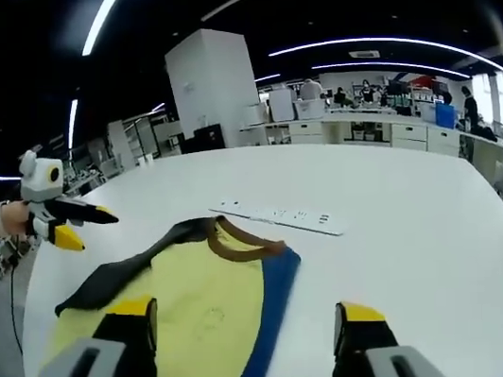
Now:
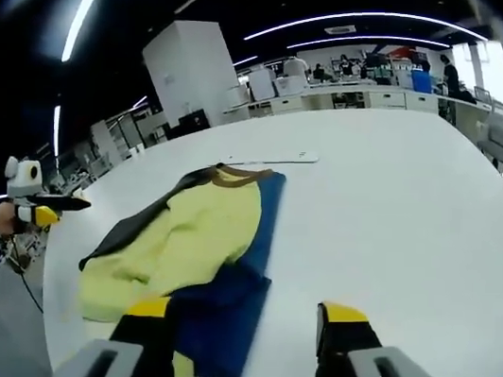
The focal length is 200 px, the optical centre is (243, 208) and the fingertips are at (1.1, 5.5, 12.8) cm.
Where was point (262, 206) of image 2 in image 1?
[265, 303]
